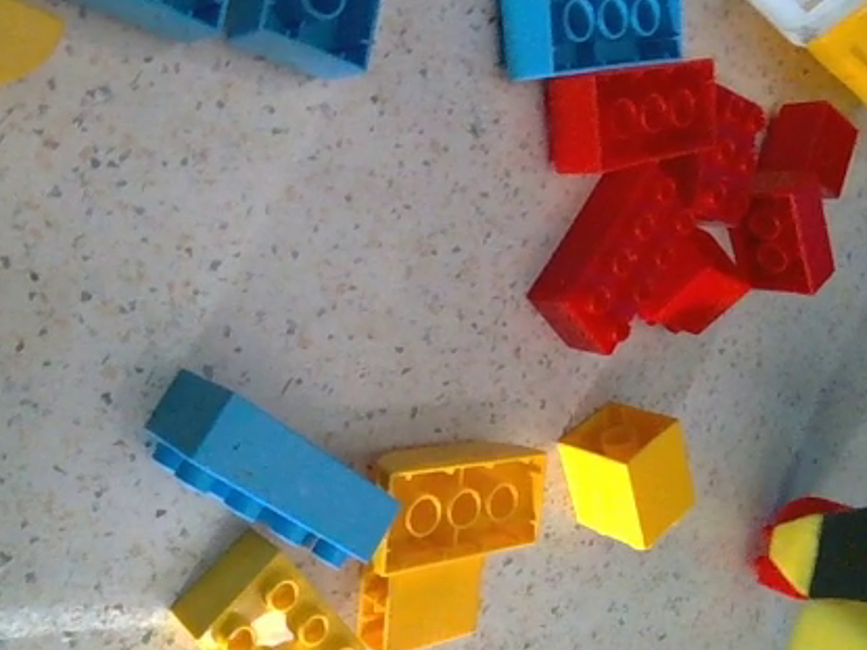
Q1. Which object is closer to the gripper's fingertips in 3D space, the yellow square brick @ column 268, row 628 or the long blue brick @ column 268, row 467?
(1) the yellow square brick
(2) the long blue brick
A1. 2

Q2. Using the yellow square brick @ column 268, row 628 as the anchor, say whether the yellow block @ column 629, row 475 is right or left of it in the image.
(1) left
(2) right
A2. 2

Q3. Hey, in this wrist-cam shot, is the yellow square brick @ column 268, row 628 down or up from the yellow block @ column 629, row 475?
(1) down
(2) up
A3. 1

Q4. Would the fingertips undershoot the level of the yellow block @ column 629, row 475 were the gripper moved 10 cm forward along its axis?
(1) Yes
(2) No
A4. 1

